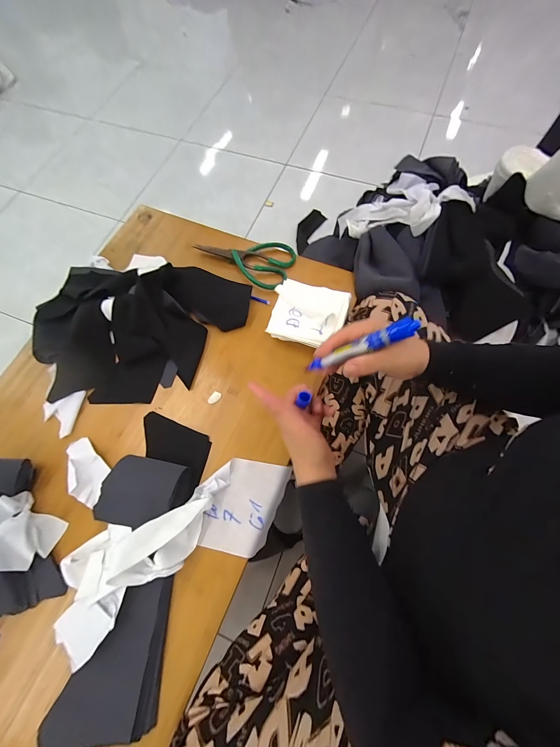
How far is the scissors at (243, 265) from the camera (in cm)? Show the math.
Edges: (198, 245), (272, 290)
True span across the view: about 16.2 cm
Apparent span = sqrt((272 - 198)^2 + (290 - 245)^2) = 87 px
Focal length: about 280 px
Distance = focal length * true span / apparent span = 280 * 16.2 / 87 = 52.1 cm
